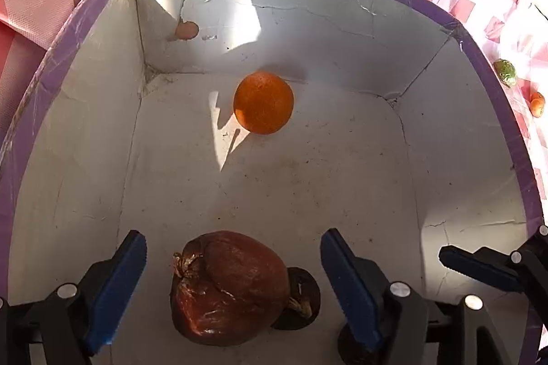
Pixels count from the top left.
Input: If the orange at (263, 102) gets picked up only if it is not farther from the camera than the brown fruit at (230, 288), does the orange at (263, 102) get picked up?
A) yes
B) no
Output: B) no
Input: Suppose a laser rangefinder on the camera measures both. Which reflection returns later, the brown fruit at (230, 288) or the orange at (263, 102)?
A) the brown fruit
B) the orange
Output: B) the orange
